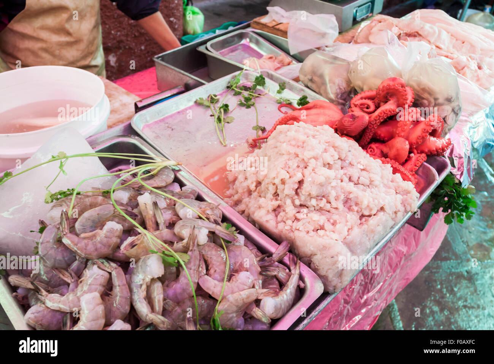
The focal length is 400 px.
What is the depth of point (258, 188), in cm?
74.5
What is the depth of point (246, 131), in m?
0.980
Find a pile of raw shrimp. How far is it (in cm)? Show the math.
Location: (151, 264)
Edges: (10, 272), (299, 273)
Size in the image = sqrt((299 - 10)^2 + (273 - 272)^2) = 289 px
Real size ≈ 41.9 cm
Depth = focal length * real size / size in the image = 400 * 41.9 / 289 = 58.0 cm
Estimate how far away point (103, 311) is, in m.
0.526
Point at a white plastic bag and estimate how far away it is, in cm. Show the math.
Location: (433, 85)
Edges: (410, 42), (454, 125)
Size in the image = sqrt((454 - 410)^2 + (125 - 42)^2) = 94 px
Real size ≈ 21.5 cm
Depth = focal length * real size / size in the image = 400 * 21.5 / 94 = 91.5 cm
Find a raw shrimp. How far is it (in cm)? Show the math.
Location: (141, 286)
Edges: (144, 257), (149, 322)
Size in the image = sqrt((149 - 144)^2 + (322 - 257)^2) = 65 px
Real size ≈ 9.0 cm
Depth = focal length * real size / size in the image = 400 * 9.0 / 65 = 55.4 cm
